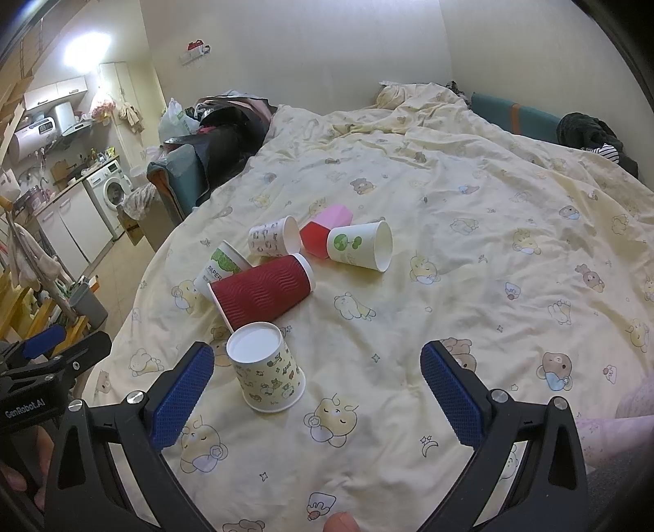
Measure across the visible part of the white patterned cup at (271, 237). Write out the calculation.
True size ≈ 8.8 cm
Endpoints: (248, 242), (299, 233)
Apparent size = sqrt((299 - 248)^2 + (242 - 233)^2) = 52 px
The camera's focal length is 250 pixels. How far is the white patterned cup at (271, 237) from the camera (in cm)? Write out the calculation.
Depth = focal length * true size / apparent size = 250 * 8.8 / 52 = 42.3 cm
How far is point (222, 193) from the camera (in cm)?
62.6
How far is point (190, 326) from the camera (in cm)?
34.3
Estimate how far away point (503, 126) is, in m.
0.86
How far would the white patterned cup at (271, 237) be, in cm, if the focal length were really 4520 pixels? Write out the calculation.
Depth = focal length * true size / apparent size = 4520 * 8.8 / 52 = 764.9 cm
